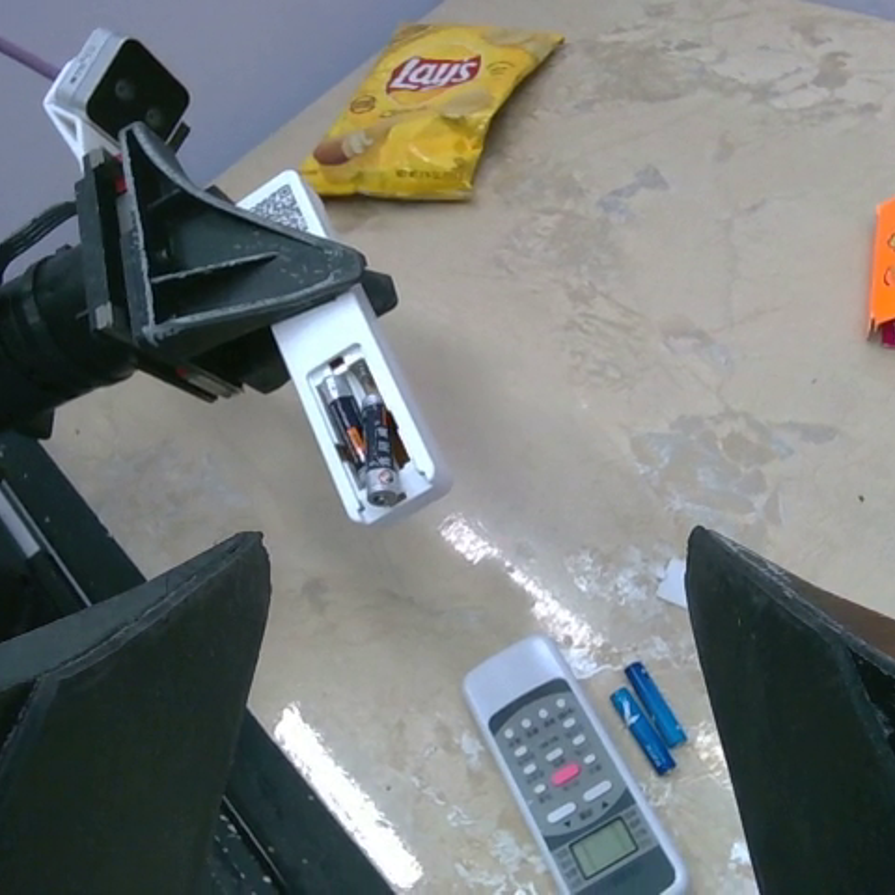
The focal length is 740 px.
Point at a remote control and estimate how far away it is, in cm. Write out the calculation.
Location: (605, 843)
Opposite edges: (524, 812), (618, 756)
Size in pixels = √((618 − 524)² + (812 − 756)²) = 109 px
Physical size ≈ 5.1 cm
Distance = focal length × physical size ÷ size in pixels = 740 × 5.1 ÷ 109 = 34.6 cm
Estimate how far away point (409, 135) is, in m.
0.57
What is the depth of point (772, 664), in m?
0.10
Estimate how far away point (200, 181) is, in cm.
69.3
